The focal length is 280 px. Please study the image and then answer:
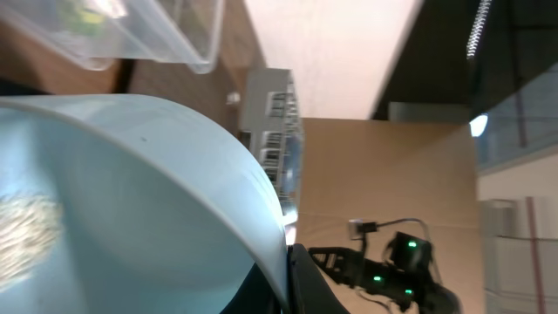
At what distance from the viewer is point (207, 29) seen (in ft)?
0.699

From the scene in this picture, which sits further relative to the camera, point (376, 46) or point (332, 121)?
point (332, 121)

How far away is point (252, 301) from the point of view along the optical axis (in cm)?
5.8

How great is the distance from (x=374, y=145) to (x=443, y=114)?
28.5 centimetres

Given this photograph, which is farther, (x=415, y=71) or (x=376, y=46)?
(x=415, y=71)

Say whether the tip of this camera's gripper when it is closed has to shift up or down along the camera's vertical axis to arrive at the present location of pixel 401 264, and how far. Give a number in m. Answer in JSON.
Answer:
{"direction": "down", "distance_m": 0.164}

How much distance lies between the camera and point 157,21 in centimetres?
15.6

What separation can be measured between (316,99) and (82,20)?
2.921 ft

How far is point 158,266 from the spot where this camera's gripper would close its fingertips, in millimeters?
81

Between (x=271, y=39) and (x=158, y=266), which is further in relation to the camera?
(x=271, y=39)

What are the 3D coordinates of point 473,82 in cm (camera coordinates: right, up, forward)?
(63.1, 24.5, 92.0)

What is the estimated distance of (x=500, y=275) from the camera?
6.438ft

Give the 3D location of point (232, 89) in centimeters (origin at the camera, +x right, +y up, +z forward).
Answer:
(-9.3, 12.8, 53.8)

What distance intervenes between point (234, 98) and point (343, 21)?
1.018 ft

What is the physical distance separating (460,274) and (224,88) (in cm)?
102.7

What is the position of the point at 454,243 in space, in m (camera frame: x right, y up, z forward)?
(0.621, -0.311, 1.007)

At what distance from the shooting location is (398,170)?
1086mm

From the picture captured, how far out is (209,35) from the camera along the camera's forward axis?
0.212m

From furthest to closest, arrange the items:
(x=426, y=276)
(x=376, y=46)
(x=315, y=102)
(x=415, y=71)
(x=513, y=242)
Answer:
(x=513, y=242) > (x=315, y=102) > (x=415, y=71) > (x=376, y=46) > (x=426, y=276)

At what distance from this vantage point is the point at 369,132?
1130mm

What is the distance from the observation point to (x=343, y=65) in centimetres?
80.7

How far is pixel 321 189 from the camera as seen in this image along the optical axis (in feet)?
3.674

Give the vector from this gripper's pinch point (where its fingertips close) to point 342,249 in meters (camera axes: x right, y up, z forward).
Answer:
(0.113, -0.137, 0.425)

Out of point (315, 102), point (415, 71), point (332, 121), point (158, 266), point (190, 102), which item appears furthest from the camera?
point (332, 121)

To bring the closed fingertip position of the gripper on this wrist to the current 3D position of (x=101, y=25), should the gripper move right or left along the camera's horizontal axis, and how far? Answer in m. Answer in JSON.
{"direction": "left", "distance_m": 0.112}

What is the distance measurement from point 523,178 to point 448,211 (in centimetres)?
128.8

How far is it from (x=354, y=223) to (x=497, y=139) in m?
1.931
